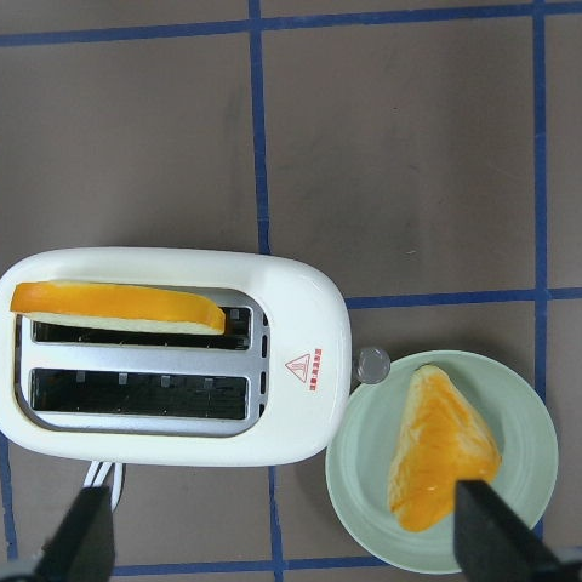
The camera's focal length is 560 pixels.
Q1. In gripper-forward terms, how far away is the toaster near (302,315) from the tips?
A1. ~17.3cm.

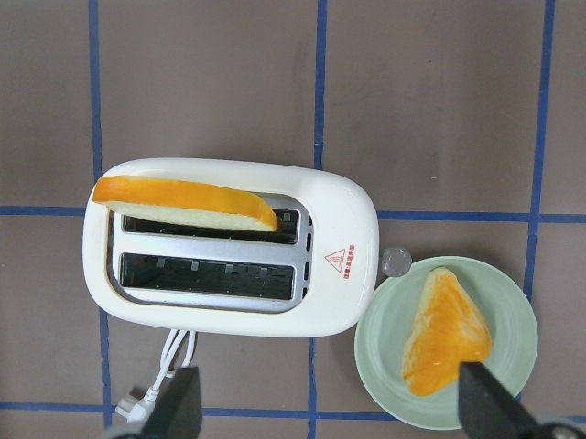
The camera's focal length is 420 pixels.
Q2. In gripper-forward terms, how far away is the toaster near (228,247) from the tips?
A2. ~15.7cm.

